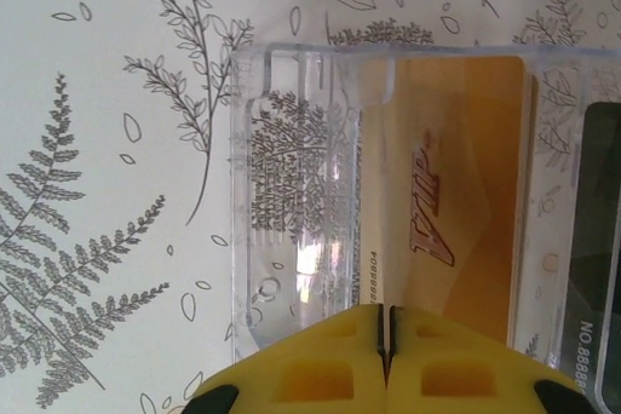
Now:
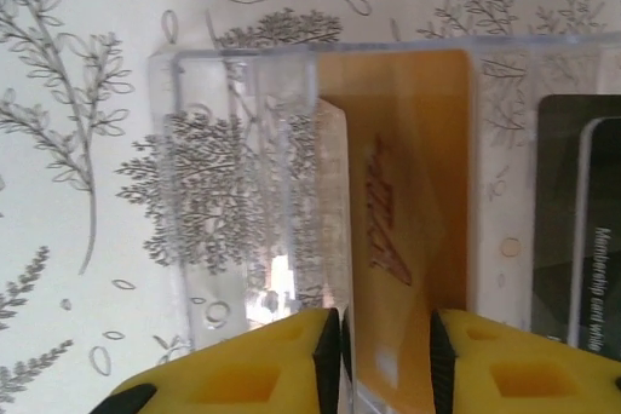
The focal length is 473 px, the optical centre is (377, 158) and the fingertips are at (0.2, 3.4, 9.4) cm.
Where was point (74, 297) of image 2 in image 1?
[177, 244]
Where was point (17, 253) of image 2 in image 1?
[140, 198]
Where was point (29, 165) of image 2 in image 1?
[164, 122]
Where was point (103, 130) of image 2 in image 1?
[226, 101]
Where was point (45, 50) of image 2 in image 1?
[194, 27]
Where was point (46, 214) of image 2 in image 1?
[169, 167]
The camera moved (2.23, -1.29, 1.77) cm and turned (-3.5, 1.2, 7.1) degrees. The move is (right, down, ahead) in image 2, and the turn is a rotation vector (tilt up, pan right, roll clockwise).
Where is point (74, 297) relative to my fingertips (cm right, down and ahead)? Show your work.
In image 1: (177, 244)
Lens distortion: small
With the camera's turn undone = (177, 244) rotated by (3.5, -1.2, -7.1) degrees = (178, 240)
Disparity in x = 178 - 74 = 104 px
Pixels from centre = 178 - 377 = -199 px
Depth = (focal length · move right - pixels from centre · move ahead) / disparity = (473 · 2.23 - (-199) · 1.77) / 104 = (1054.79 - (-352.23)) / 104 = 1407.02 / 104 = 13.5 cm
Right of the camera ≈ -8.8 cm
Down from the camera ≈ 4.0 cm
From the fingertips = (right, down, depth) - fingertips = (-8.8, 4.0, 13.5) - (0.2, 3.4, 9.4) = (-9.0, 0.6, 4.1) cm
Would closing now pinch that exact spot? no
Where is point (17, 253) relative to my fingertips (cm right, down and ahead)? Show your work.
In image 1: (140, 198)
Lens distortion: small
With the camera's turn undone = (140, 198) rotated by (3.5, -1.2, -7.1) degrees = (134, 199)
Disparity in x = 134 - 17 = 117 px
Pixels from centre = 134 - 377 = -243 px
Depth = (focal length · move right - pixels from centre · move ahead) / disparity = (473 · 2.23 - (-243) · 1.77) / 117 = (1054.79 - (-430.11)) / 117 = 1484.9 / 117 = 12.7 cm
Right of the camera = (x - centre x) · depth / focal length = (17 - 377) · 12.7 / 473 = -9.7 cm
Down from the camera = (y - centre y) · depth / focal length = (253 - 158) · 12.7 / 473 = 2.6 cm
From the fingertips = (right, down, depth) - fingertips = (-9.7, 2.6, 12.7) - (0.2, 3.4, 9.4) = (-9.9, -0.8, 3.3) cm
Would closing now pinch that exact spot? no
